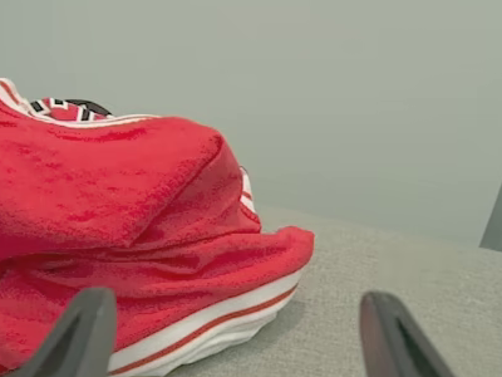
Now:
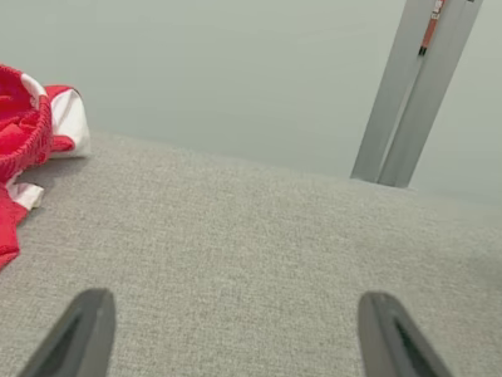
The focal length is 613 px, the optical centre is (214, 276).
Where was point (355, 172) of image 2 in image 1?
[485, 243]
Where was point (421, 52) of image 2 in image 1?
out of view
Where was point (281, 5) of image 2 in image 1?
[415, 87]
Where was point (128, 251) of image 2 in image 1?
[291, 304]
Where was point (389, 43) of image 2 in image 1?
out of view
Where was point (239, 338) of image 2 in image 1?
out of view
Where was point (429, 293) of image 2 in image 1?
out of view
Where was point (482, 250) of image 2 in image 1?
out of view
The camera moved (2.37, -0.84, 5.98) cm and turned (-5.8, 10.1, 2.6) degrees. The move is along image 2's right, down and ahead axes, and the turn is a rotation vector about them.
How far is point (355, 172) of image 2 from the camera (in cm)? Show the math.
In image 1: (485, 243)
Lens distortion: small
With the camera's turn undone = (485, 243) rotated by (5.8, -10.1, -2.6) degrees = (363, 175)
Shift in x = 363 - 355 = 8 px, too small to triangulate
Depth by eye ≈ 76.1 cm
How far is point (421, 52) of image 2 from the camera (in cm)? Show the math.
In image 1: out of view, so can't triangulate
Depth by eye ≈ 68.1 cm
